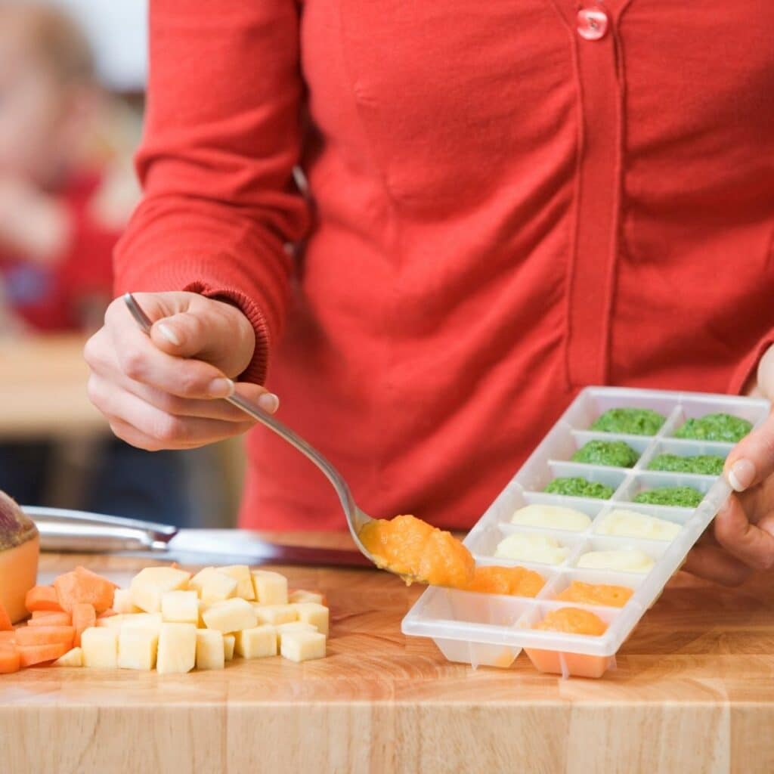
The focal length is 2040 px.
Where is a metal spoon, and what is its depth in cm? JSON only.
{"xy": [291, 439], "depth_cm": 102.2}
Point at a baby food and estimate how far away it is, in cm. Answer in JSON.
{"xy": [418, 551], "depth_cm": 101.7}
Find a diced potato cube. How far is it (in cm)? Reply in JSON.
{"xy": [156, 586], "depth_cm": 102.6}
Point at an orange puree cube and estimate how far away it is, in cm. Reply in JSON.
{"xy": [595, 593], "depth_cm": 97.0}
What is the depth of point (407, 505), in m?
1.229
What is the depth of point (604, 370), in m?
1.170
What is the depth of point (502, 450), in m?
1.195
